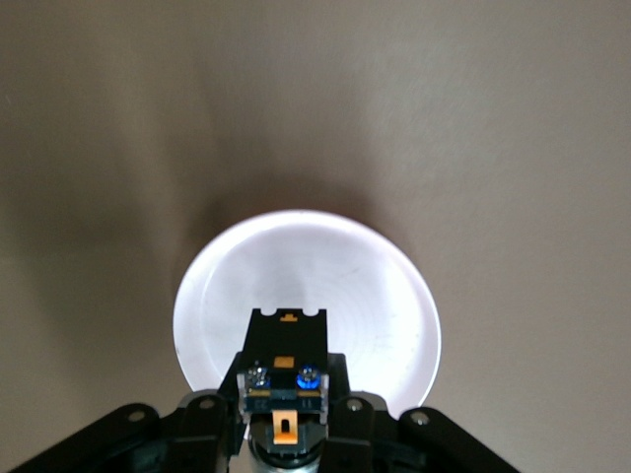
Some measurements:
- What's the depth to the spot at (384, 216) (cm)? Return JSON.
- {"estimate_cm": 25.6}
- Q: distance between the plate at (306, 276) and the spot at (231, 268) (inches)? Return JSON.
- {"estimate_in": 2.1}
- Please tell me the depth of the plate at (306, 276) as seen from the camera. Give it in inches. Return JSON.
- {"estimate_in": 10.5}
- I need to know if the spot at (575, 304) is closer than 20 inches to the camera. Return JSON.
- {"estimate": true}
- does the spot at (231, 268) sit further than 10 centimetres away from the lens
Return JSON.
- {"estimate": true}
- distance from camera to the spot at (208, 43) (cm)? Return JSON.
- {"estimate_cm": 24.1}
